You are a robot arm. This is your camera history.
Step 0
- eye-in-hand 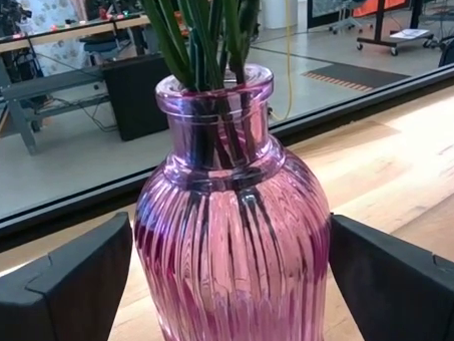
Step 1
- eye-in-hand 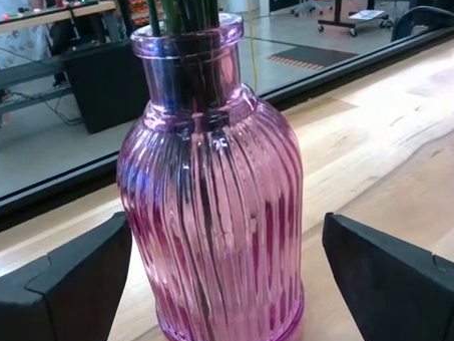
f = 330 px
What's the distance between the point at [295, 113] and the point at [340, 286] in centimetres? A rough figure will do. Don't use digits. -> twenty-five centimetres
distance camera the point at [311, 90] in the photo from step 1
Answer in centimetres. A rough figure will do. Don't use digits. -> thirty-six centimetres
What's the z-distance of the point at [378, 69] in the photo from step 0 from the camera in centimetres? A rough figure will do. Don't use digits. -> three hundred twenty-six centimetres
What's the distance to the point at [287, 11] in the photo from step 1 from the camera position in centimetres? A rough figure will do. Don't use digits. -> five hundred thirty-six centimetres
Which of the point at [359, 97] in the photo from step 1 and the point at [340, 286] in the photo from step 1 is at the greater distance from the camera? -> the point at [359, 97] in the photo from step 1
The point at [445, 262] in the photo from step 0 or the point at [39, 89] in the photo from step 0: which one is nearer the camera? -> the point at [445, 262] in the photo from step 0
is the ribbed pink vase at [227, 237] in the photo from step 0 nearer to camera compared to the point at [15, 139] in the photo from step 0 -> yes
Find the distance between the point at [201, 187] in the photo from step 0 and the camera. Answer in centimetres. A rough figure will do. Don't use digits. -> nine centimetres
